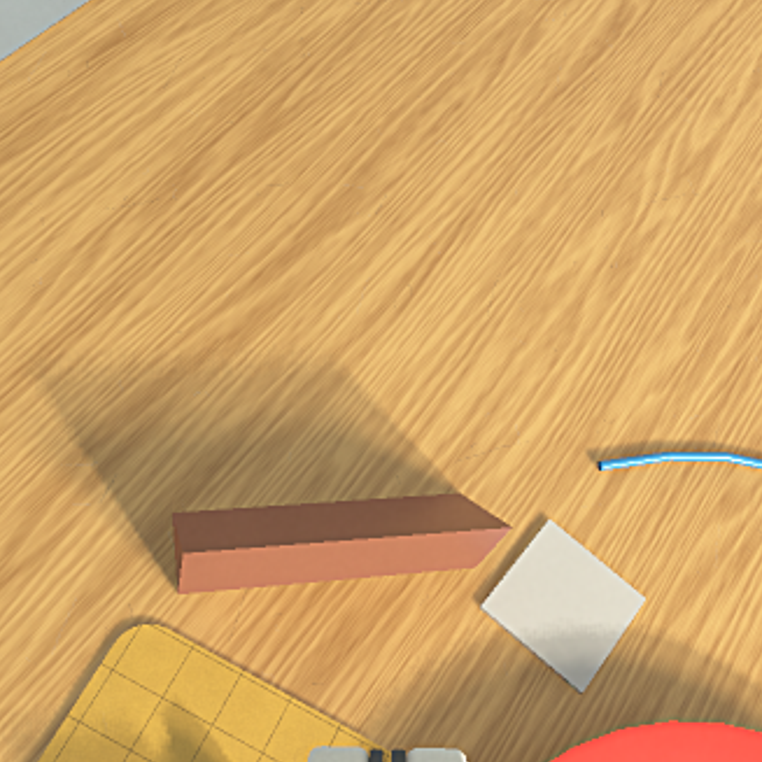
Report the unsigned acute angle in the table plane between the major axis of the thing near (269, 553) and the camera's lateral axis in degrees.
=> approx. 9 degrees
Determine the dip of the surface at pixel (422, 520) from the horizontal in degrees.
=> approx. 54 degrees
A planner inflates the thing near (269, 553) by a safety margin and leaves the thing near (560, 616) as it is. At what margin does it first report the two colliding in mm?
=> approx. 10 millimeters
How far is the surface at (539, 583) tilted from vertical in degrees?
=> approx. 90 degrees
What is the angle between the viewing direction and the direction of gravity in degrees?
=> approx. 32 degrees
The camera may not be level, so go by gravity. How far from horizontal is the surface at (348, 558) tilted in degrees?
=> approx. 90 degrees
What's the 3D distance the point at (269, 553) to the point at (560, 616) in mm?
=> approx. 114 millimeters
